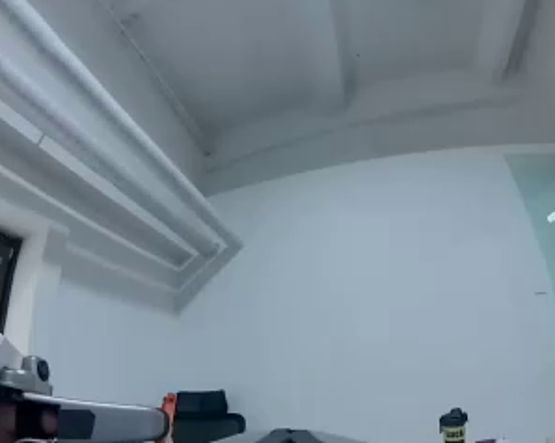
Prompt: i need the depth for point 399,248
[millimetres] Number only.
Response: 1601

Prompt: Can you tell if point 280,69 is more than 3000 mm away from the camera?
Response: no

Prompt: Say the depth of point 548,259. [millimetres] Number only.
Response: 1270

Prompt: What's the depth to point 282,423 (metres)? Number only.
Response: 1.293

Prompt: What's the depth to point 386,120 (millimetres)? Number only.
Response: 2316

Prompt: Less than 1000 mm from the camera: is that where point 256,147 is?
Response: no

